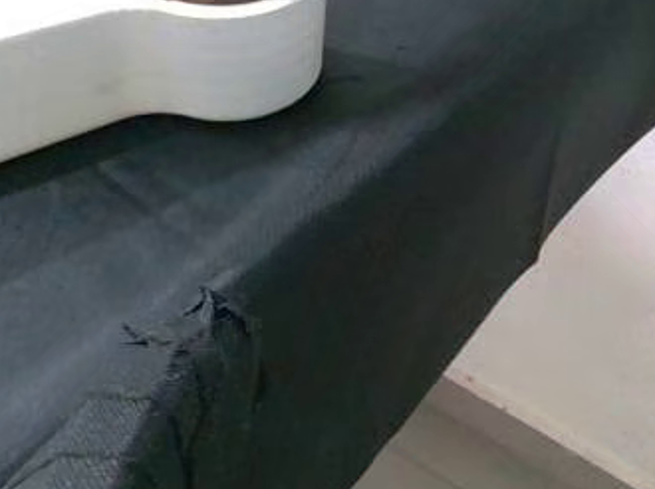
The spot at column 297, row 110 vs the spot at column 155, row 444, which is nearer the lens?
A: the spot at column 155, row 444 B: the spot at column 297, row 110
A: the spot at column 155, row 444
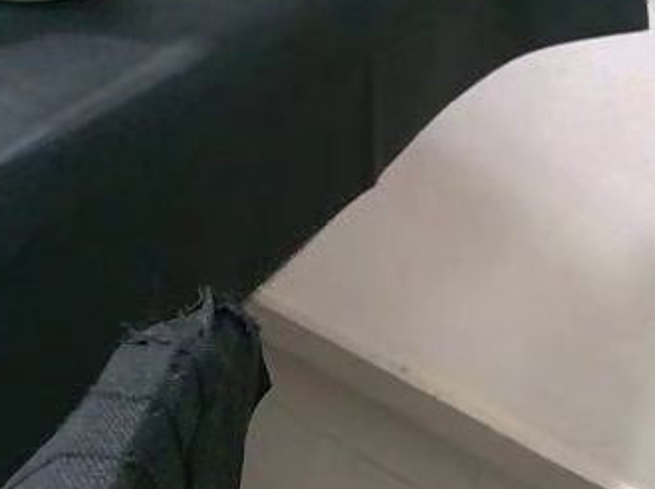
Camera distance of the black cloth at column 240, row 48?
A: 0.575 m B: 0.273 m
B: 0.273 m
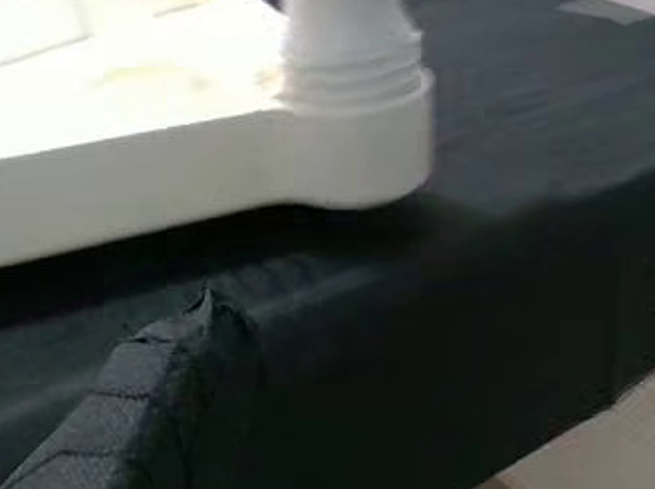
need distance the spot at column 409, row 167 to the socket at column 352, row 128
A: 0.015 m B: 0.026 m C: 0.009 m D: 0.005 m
B: 0.026 m
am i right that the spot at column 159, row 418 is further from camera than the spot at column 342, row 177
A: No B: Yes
A: No
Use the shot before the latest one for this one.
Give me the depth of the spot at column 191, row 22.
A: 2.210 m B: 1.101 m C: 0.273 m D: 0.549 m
C: 0.273 m
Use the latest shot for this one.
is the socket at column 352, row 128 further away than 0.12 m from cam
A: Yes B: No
A: Yes
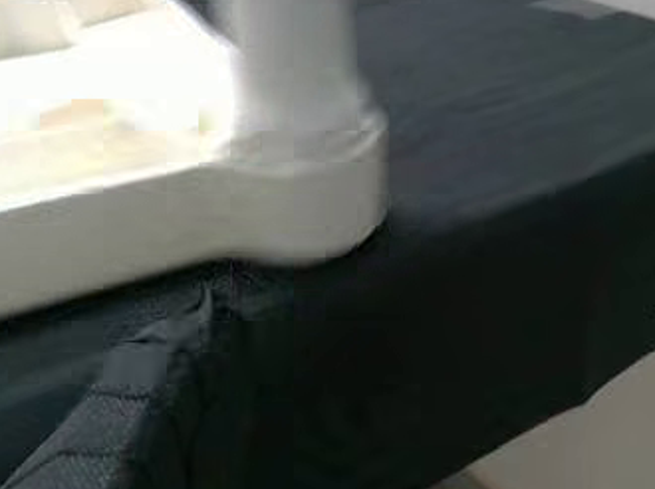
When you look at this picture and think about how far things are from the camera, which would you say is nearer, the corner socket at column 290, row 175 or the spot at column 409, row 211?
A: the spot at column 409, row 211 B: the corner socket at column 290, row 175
B: the corner socket at column 290, row 175
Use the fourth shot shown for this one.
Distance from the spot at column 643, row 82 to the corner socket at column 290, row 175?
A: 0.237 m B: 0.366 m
A: 0.237 m
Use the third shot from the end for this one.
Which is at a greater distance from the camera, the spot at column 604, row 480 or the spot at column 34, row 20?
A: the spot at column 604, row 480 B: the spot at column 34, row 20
A: the spot at column 604, row 480
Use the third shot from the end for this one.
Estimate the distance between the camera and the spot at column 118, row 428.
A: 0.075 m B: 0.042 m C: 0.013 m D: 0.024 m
A: 0.075 m
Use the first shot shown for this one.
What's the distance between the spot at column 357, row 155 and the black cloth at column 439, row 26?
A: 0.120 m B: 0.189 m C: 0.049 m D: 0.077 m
D: 0.077 m
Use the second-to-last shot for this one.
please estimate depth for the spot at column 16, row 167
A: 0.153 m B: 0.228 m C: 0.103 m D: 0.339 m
B: 0.228 m
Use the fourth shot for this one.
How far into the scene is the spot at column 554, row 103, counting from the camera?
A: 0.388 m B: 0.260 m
A: 0.388 m
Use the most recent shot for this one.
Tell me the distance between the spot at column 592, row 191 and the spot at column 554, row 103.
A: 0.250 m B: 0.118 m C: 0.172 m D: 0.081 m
D: 0.081 m
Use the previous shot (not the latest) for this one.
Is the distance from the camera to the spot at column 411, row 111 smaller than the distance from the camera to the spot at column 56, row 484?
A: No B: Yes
A: No
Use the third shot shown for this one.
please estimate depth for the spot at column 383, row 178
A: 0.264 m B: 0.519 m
A: 0.264 m
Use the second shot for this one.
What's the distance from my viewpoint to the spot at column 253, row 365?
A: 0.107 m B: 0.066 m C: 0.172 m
A: 0.107 m
